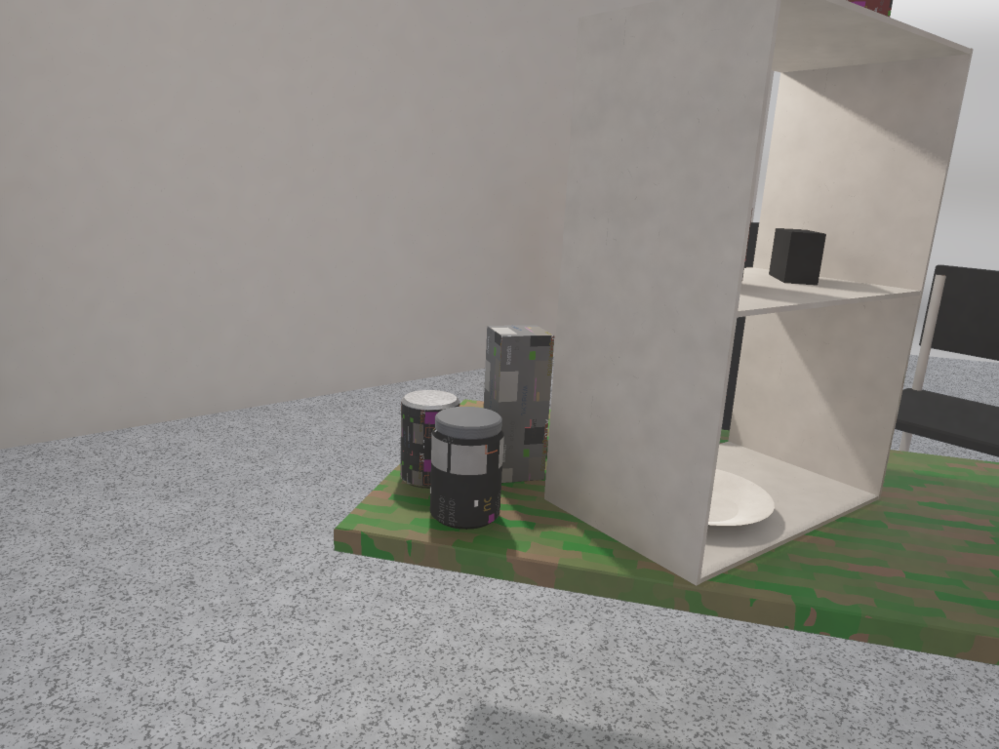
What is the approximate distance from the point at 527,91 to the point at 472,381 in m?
1.582

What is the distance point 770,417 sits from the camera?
3.400ft

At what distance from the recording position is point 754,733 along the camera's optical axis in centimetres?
138.9

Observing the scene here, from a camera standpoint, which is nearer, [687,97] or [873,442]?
[687,97]

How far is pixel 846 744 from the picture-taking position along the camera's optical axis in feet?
4.508

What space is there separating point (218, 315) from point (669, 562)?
2661 mm

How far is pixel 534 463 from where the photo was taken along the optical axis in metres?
0.923

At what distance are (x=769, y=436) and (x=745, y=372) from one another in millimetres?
101

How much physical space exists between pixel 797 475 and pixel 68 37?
2707 mm

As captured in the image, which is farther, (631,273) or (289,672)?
(289,672)

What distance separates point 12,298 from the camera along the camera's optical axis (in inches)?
97.77

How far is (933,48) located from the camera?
76.5cm

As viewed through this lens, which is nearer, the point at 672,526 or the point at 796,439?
the point at 672,526

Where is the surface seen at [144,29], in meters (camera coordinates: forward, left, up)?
(2.559, 1.287, 1.252)

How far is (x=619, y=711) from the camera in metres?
1.431

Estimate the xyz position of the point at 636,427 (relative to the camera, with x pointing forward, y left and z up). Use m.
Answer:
(0.739, -0.144, -0.056)

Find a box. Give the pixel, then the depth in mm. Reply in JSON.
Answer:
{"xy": [520, 395], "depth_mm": 891}

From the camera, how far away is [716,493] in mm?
894
